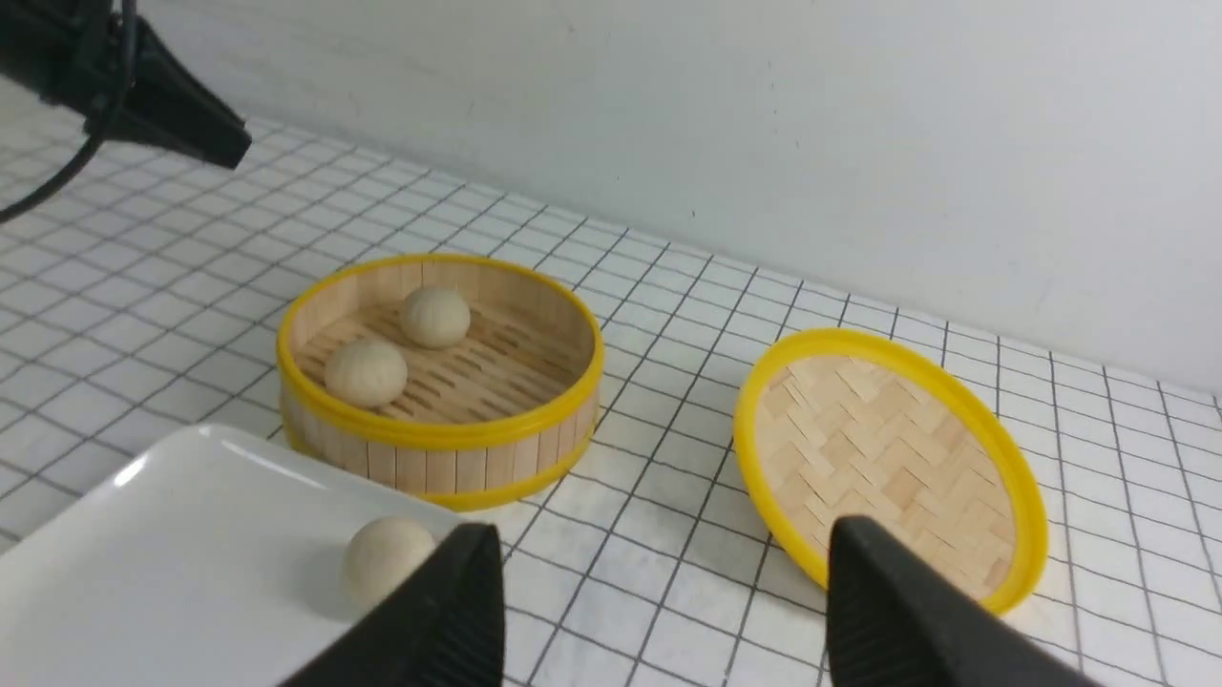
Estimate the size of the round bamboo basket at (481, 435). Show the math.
True size ≈ 22.0 cm
Opposite edges: (284, 317), (593, 425)
Size in the image = √((593 − 284)² + (425 − 317)²) = 327 px
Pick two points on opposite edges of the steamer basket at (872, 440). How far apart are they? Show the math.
True size ≈ 20.9 cm
Opposite edges: (735, 443), (1037, 489)
Size in the image = √((1037 − 735)² + (489 − 443)²) = 305 px
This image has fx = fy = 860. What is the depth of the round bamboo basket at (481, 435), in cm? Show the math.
Distance = focal length × true size / size in the image = 860 × 22.0 / 327 = 57.9 cm
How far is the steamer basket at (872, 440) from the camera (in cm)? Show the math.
Distance = focal length × true size / size in the image = 860 × 20.9 / 305 = 58.9 cm
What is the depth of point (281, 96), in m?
1.021
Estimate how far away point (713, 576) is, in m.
0.535
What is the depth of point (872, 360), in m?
0.625
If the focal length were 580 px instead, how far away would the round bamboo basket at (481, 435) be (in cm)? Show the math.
Distance = focal length × true size / size in the image = 580 × 22.0 / 327 = 39.0 cm
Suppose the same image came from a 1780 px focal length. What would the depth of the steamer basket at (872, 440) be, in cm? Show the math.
Distance = focal length × true size / size in the image = 1780 × 20.9 / 305 = 122.0 cm
